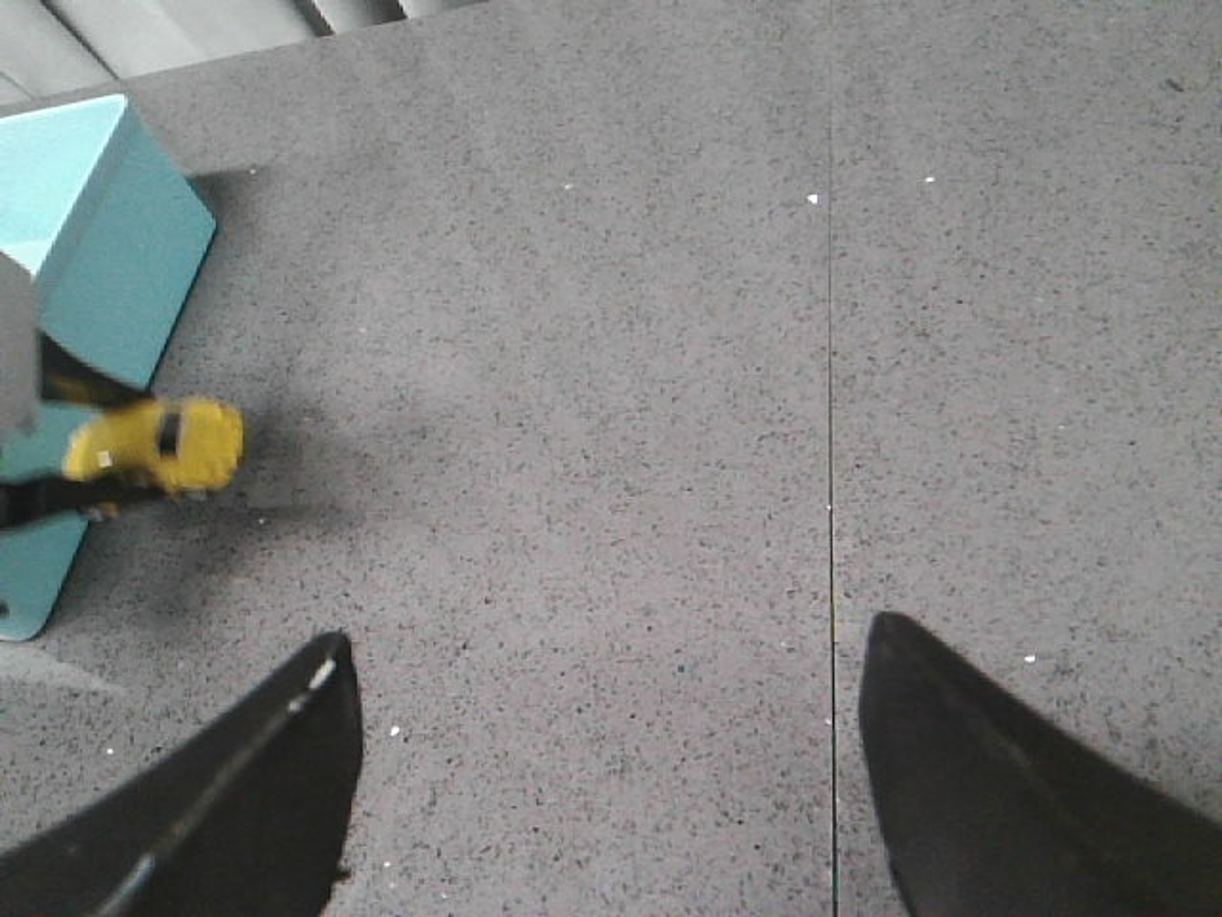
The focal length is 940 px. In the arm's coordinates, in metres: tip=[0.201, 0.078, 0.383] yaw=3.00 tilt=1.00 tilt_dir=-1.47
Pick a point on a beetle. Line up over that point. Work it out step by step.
Beetle: pixel (153, 444)
Where the gripper would land: below the image
Offset right in the image ≈ -0.294 m
Offset up in the image ≈ 0.211 m
Image right, in the arm's axes = (cos(yaw), sin(yaw)) = (cos(3.00), sin(3.00)) = (-0.990, 0.141)
Image up, in the arm's axes = (-sin(yaw), cos(yaw)) = (-0.141, -0.990)
Move = offset right · image right + offset up · image up = -0.294 · (-0.990, 0.141) + 0.211 · (-0.141, -0.990) = (0.261, -0.250) m
New position = tip + move = (0.201, 0.078) + (0.261, -0.250) = (0.462, -0.172) m
Distance to move = √(0.261² + (-0.250)²) = 0.361 m
Lined up before moving (within 0.02 m)? 0.361 ≥ 0.02, so no
